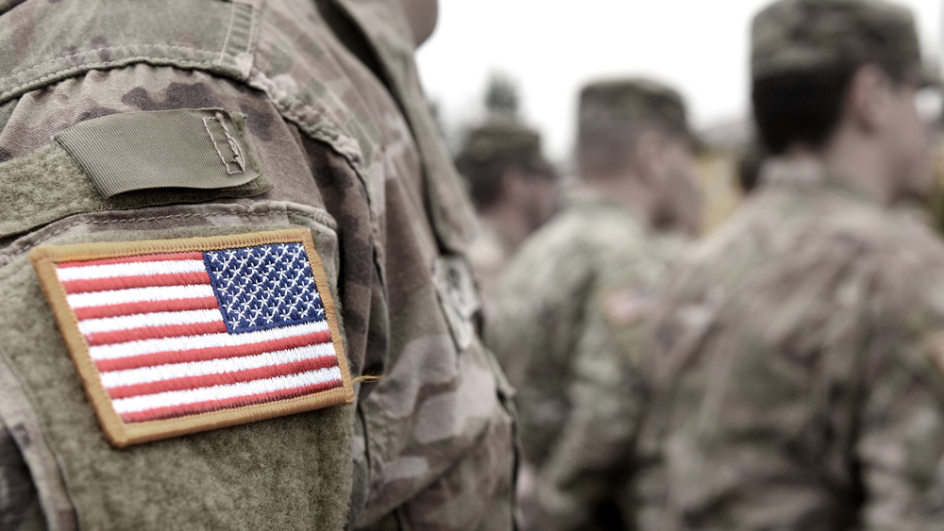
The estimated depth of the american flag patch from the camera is 0.37 m.
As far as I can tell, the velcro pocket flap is 0.37 m from the camera.
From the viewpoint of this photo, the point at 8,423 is 0.35 m away.
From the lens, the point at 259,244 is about 0.38 m away.
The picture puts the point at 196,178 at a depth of 0.37 m.
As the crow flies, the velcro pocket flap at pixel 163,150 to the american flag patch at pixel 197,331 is 0.05 m.
